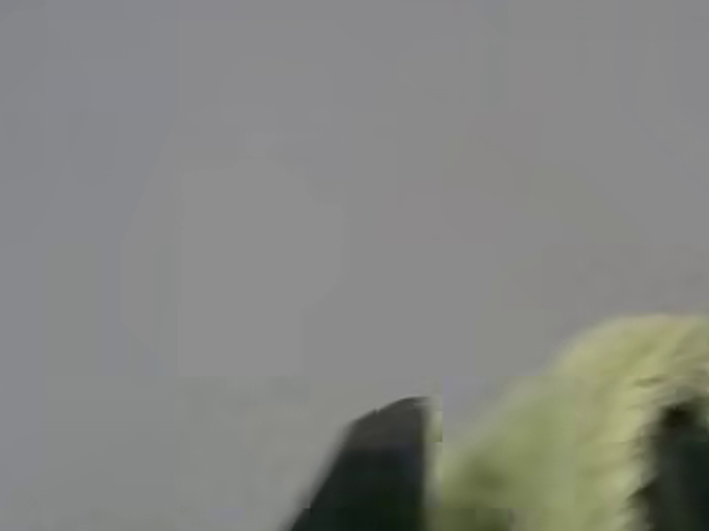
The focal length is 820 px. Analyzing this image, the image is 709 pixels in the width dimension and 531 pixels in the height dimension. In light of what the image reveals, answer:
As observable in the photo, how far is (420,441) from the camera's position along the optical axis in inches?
2.98

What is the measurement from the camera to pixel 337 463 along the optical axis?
0.076 metres

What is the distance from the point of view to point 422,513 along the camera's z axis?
66 mm

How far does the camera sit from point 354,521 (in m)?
0.068
